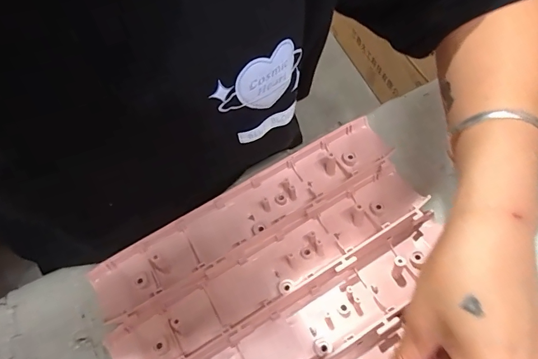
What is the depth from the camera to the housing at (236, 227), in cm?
32.7
